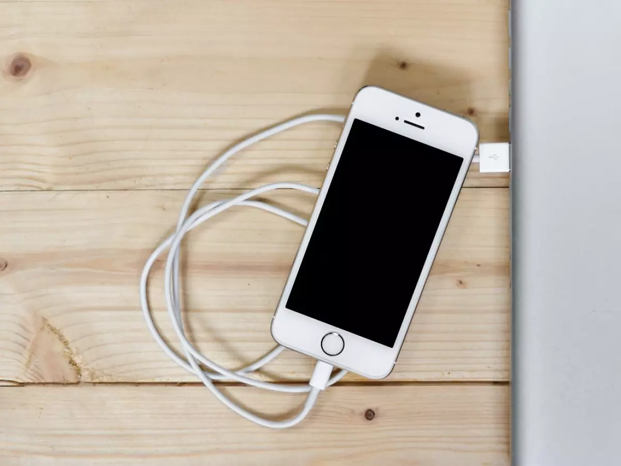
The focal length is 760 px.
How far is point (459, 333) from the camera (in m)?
0.355
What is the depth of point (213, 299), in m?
0.360
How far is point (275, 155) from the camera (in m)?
0.362
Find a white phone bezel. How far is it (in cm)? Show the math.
Location: (432, 136)
Edge pixels: (326, 360), (423, 103)
Size in pixels = √((423 − 326)² + (360 − 103)²) = 275 px
Actual size ≈ 12.3 cm
Depth = focal length × actual size ÷ size in pixels = 760 × 12.3 ÷ 275 = 34.0 cm
